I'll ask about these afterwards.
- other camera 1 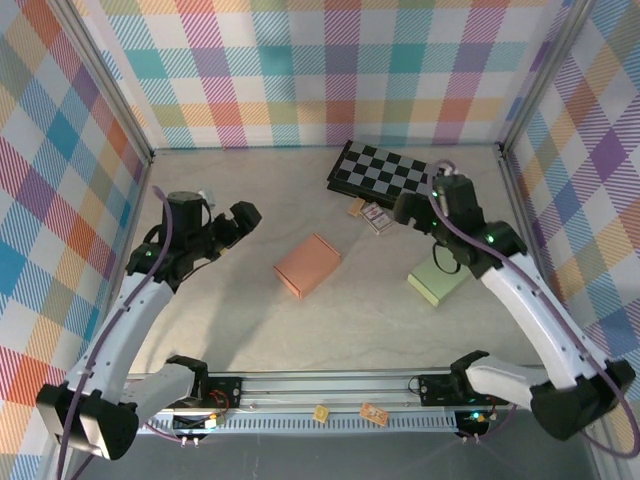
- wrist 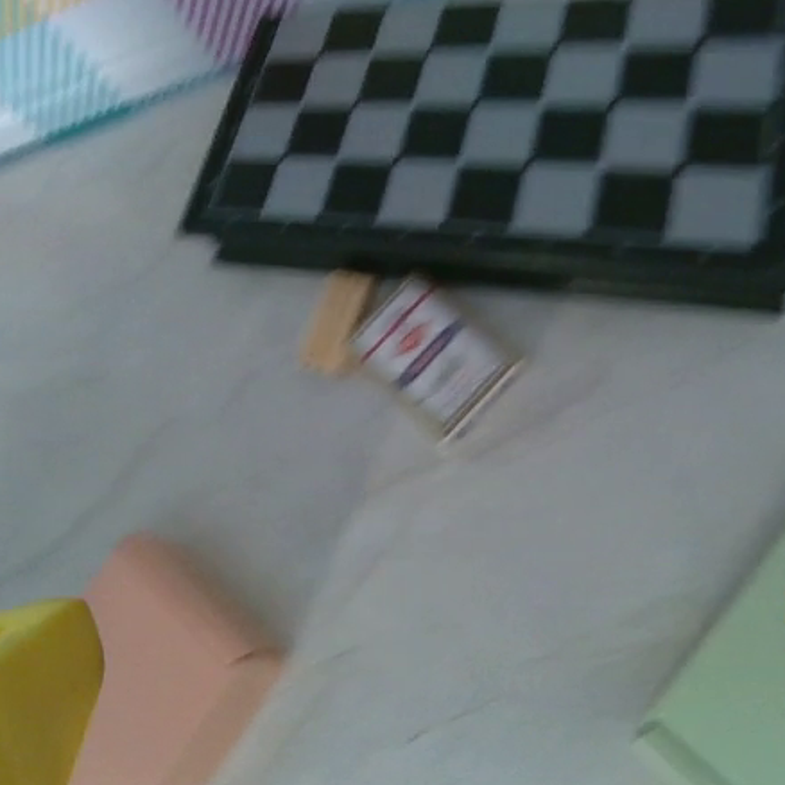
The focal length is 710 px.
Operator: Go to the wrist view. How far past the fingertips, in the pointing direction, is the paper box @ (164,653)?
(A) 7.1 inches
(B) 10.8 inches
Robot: A
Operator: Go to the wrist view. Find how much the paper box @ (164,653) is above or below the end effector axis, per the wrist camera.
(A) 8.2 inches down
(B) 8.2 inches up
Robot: A
